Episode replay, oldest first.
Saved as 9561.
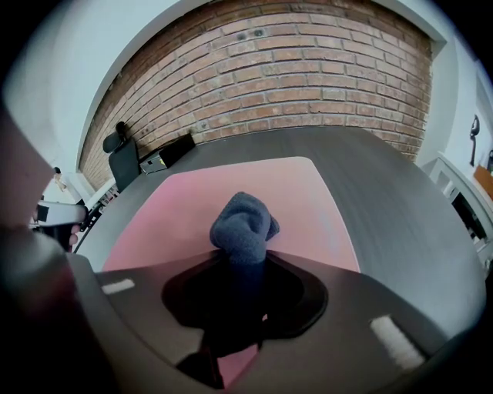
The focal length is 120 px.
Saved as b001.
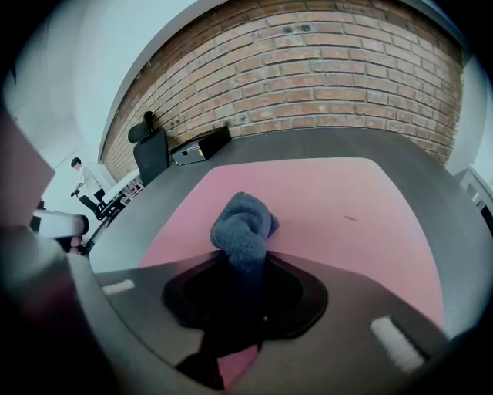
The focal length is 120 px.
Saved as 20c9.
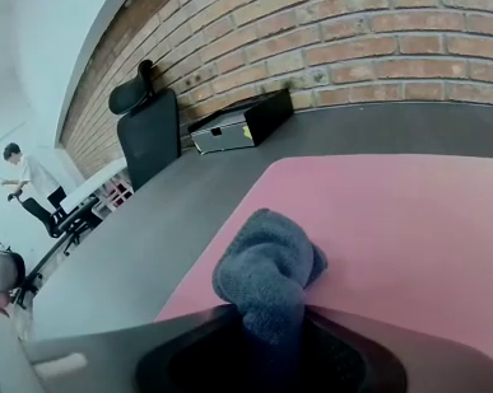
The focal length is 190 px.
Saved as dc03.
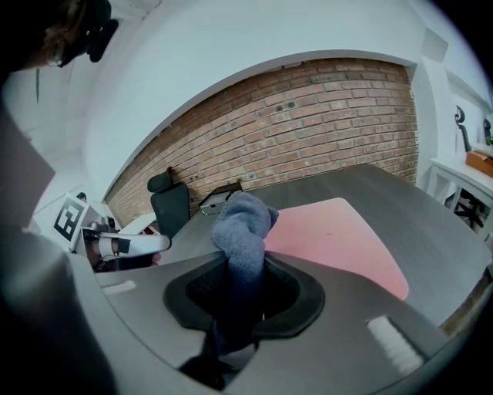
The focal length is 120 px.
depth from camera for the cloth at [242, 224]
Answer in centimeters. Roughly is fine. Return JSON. {"answer_cm": 10}
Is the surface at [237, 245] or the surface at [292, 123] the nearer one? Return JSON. {"answer": "surface at [237, 245]"}
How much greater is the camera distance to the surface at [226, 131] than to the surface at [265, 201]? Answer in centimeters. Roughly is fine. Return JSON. {"answer_cm": 9}
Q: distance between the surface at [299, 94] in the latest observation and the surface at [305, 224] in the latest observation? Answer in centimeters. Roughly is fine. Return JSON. {"answer_cm": 69}
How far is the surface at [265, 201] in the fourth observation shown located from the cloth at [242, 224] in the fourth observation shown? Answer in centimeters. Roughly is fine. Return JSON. {"answer_cm": 50}
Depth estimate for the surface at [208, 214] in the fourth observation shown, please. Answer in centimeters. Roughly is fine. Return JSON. {"answer_cm": 68}
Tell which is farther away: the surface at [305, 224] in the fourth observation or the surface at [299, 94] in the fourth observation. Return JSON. {"answer": "surface at [299, 94] in the fourth observation"}
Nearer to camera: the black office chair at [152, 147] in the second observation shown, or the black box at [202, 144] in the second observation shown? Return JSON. {"answer": "black box"}
